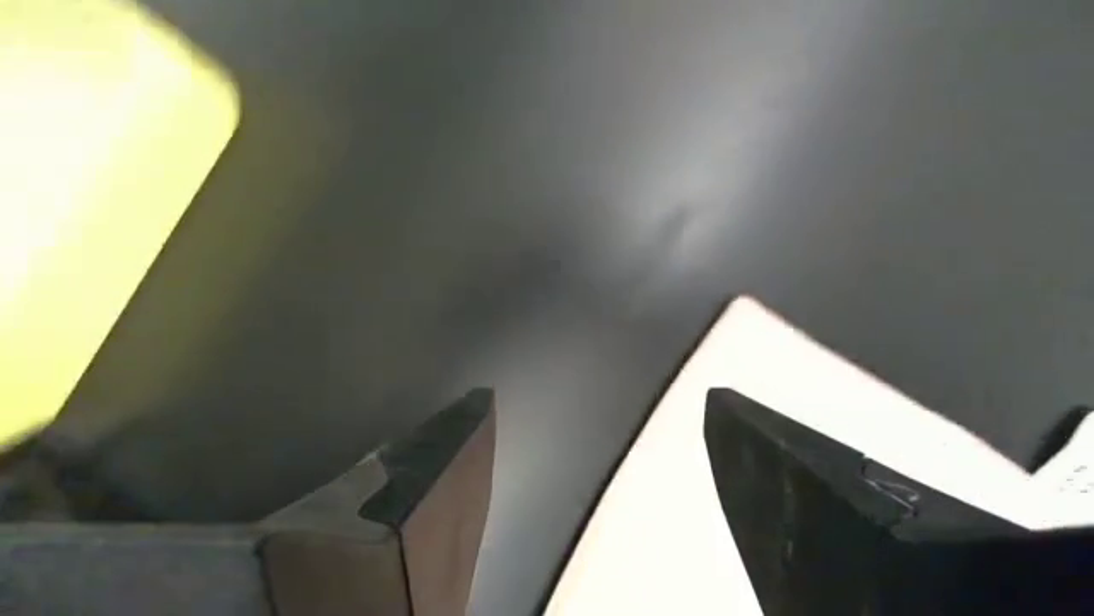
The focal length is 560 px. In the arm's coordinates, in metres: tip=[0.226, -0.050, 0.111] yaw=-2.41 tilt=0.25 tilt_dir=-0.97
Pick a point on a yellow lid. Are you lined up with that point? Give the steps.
Yellow lid: pixel (96, 41)
Where the gripper would land: (568, 330)
Error right in the picture ~ -0.177 m
Error up in the picture ~ 0.112 m
Picture right, in the arm's axes = (cos(yaw), sin(yaw)) = (cos(-2.41), sin(-2.41)) = (-0.744, -0.668)
Picture up, in the arm's axes = (-sin(yaw), cos(yaw)) = (0.668, -0.744)
Move = error right * picture right + error up * picture up = -0.177 * (-0.744, -0.668) + 0.112 * (0.668, -0.744) = (0.207, 0.035) m
New position = tip + move = (0.226, -0.050) + (0.207, 0.035) = (0.433, -0.015) m
Distance to move = sqrt(0.207**2 + 0.035**2) = 0.210 m
Lined up (within 0.02 m)? 0.210 >= 0.02, so no
